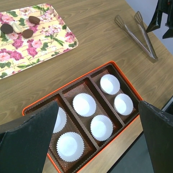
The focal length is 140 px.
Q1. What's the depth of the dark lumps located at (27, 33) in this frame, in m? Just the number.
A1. 0.474

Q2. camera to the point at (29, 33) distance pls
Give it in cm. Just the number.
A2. 47.7

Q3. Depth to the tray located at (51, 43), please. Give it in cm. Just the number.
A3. 49.7

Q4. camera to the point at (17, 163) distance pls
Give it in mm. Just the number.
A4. 81

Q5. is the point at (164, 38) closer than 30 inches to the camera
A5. yep

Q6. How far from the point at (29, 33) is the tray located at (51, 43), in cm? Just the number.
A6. 7.2

